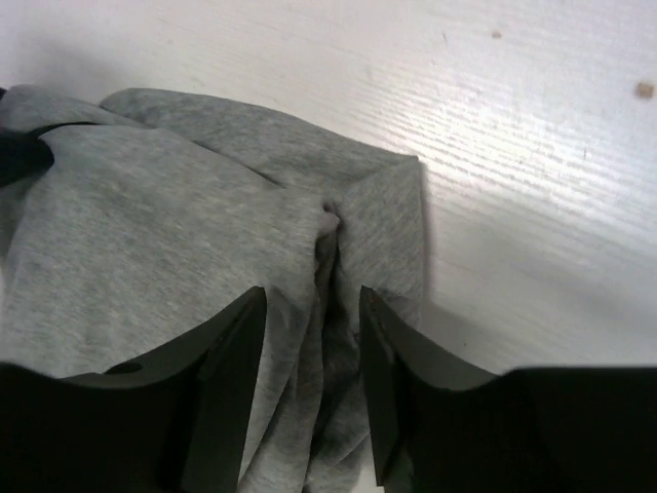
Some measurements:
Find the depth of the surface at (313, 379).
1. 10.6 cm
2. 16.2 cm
2
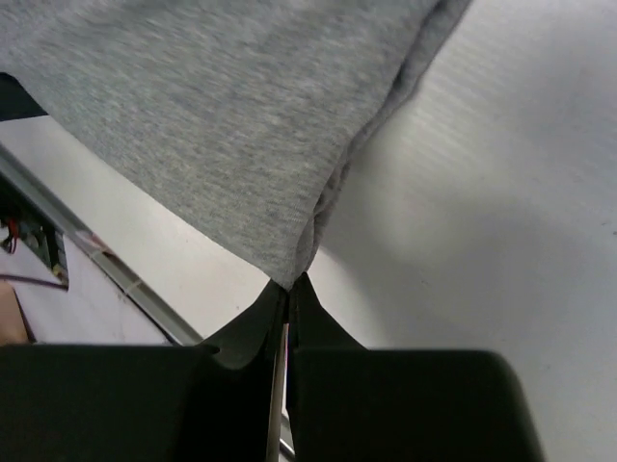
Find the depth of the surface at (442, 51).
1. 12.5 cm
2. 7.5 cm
1
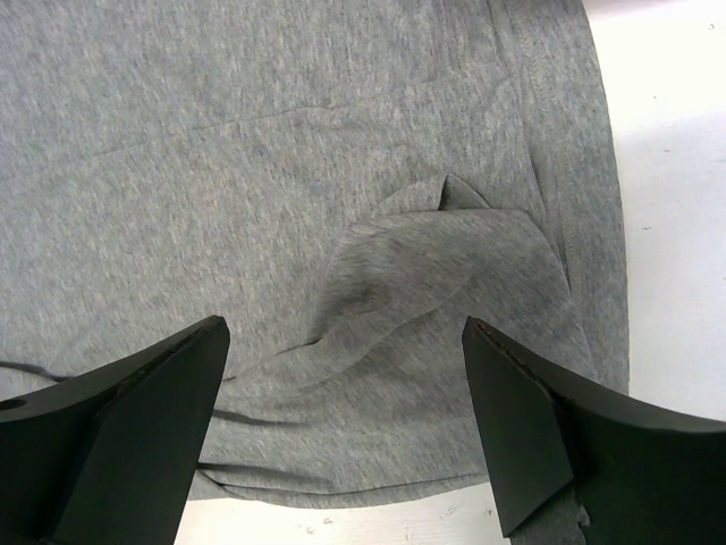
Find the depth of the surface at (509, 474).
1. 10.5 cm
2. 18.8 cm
1
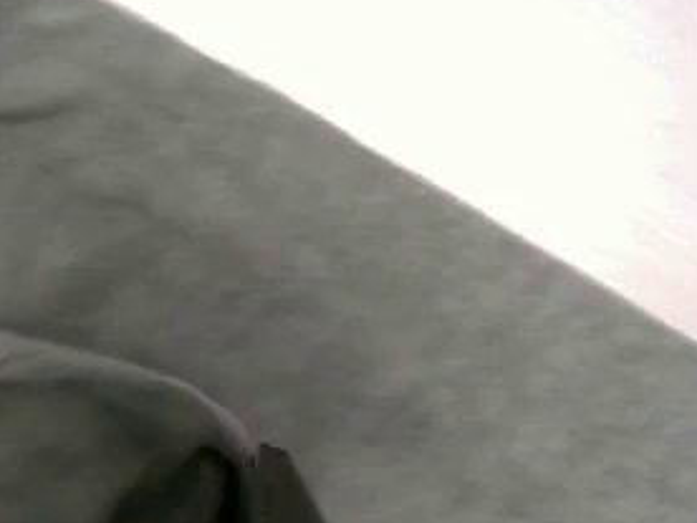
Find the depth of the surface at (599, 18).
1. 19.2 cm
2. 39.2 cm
1
